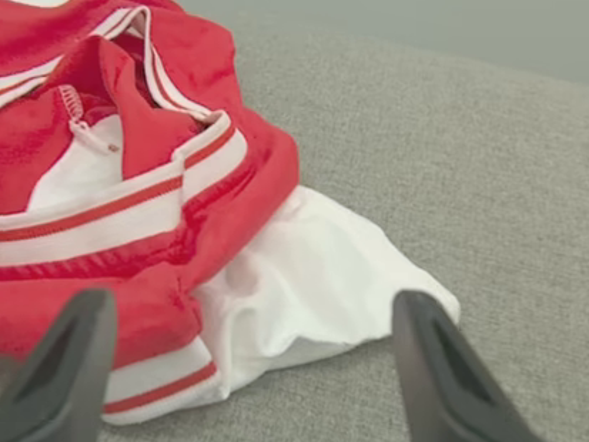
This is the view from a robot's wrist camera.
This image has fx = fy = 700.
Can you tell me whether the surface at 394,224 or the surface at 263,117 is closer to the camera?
The surface at 394,224
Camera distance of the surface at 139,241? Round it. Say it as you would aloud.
Seven inches
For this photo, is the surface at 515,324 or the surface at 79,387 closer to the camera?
The surface at 79,387
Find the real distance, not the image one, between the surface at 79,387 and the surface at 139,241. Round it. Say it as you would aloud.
Four inches
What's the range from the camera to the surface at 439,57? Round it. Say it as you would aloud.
Sixteen inches
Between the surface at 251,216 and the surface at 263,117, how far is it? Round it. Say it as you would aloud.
Five inches
